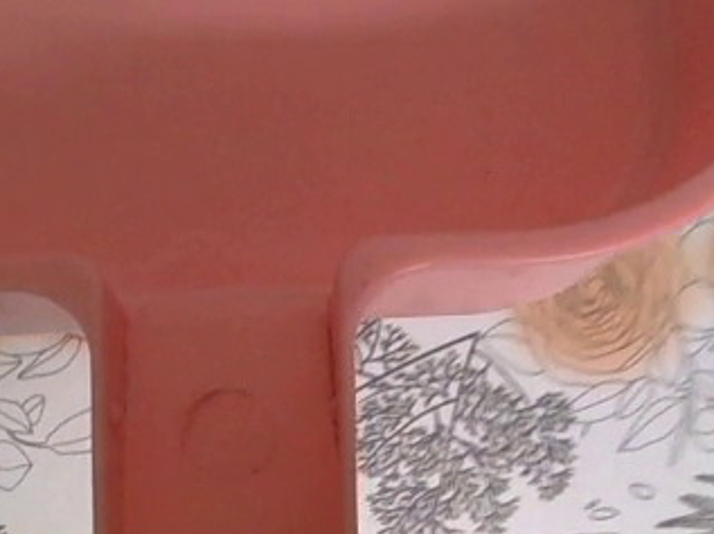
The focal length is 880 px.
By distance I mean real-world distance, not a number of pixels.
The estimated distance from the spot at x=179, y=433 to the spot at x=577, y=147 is 3 inches.
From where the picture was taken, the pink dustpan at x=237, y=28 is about 5 inches away.
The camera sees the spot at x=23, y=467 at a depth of 6 inches.
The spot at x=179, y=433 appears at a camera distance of 3 inches.
